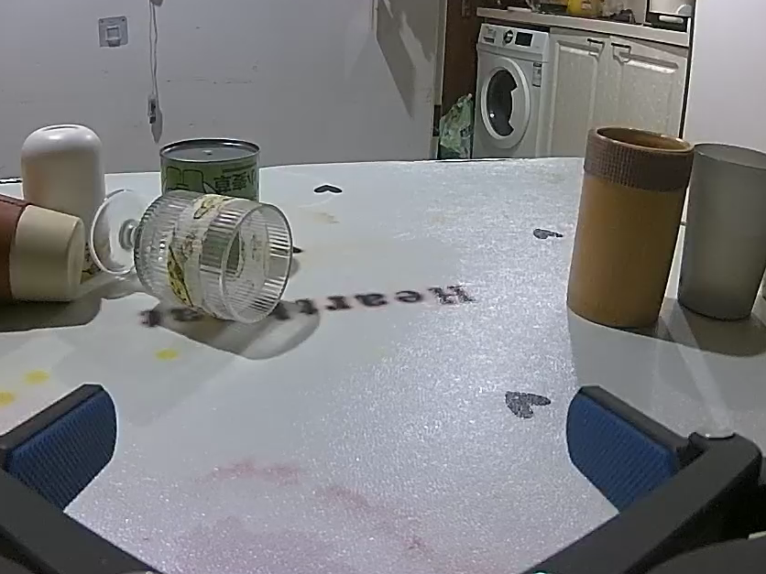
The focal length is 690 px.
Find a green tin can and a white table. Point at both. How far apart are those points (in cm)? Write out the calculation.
Green tin can: pixel (211, 167), depth ~ 46.5 cm
White table: pixel (389, 351), depth ~ 39.1 cm
Offset in the image plane ~ 16.3 cm
Depth offset = 46.5 - 39.1 = 7.4 cm
Distance = sqrt(offset in the image plane**2 + depth offset**2) = sqrt(16.3**2 + 7.4**2) = 17.9 cm
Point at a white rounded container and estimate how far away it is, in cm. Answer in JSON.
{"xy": [62, 167], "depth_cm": 44.2}
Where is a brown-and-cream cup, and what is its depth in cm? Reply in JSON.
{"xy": [0, 242], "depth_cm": 38.5}
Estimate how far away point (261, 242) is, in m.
0.413
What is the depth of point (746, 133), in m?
1.762
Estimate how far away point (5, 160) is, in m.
1.224
